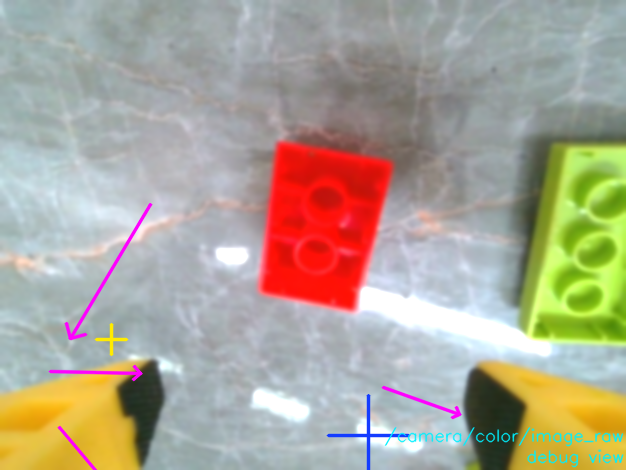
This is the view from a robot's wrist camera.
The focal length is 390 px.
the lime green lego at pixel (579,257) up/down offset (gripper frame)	Up: 0.014 m
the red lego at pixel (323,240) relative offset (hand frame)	Right: 0.003 m, then up: 0.018 m, then forward: 0.038 m
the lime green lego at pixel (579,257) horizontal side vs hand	Right
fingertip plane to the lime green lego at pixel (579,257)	0.037 m
